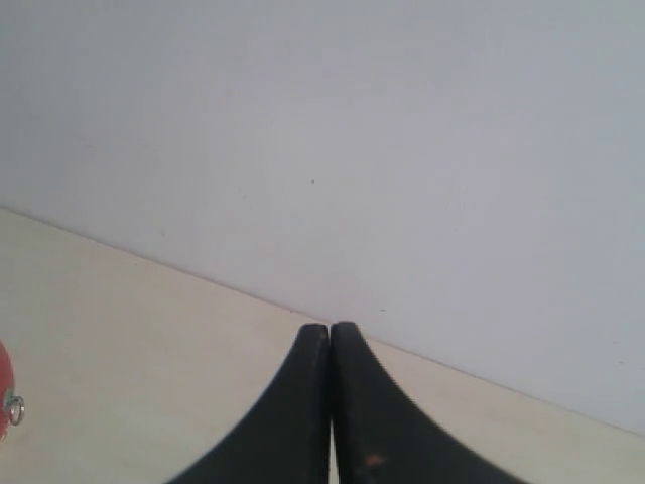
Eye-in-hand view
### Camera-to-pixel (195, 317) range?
Maybe 518 mm.

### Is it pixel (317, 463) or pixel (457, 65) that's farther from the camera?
pixel (457, 65)

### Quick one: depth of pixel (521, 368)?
494 mm or so.

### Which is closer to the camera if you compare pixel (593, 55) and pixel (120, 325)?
It looks like pixel (593, 55) is nearer.

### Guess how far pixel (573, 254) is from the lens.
Maybe 412 mm.

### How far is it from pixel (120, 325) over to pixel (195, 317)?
About 71 mm.

